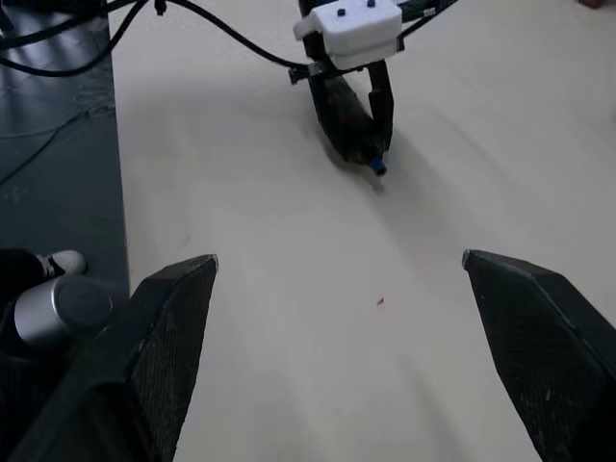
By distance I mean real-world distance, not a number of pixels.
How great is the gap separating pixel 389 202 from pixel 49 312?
0.358 m

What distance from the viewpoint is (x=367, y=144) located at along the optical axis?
31.1 cm

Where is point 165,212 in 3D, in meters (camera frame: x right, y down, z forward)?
(-0.108, -0.015, 0.299)

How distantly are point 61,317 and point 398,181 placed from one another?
0.365m

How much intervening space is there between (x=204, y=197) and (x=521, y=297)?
265 millimetres

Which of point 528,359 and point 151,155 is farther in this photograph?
point 151,155

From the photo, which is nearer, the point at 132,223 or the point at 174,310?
the point at 174,310

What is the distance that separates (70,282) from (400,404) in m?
0.376

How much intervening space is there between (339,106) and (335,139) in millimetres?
28

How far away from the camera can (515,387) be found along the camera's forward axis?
0.259 feet

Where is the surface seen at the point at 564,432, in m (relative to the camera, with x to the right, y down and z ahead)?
(0.045, 0.035, 0.065)

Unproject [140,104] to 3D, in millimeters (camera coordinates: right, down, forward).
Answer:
(-160, -124, 371)

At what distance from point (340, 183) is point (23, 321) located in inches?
13.88

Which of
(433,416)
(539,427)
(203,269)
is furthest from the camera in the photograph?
(433,416)

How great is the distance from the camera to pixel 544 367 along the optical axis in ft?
0.227

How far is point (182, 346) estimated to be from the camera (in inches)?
2.97

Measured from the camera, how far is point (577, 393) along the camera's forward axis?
2.42 inches

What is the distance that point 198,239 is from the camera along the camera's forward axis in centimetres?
28.5

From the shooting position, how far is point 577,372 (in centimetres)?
6.1

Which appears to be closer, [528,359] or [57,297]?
[528,359]

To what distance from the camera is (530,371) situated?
0.073m

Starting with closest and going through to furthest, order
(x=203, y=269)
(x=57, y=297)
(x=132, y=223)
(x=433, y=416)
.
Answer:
(x=203, y=269), (x=433, y=416), (x=132, y=223), (x=57, y=297)

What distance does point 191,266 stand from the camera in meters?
0.090
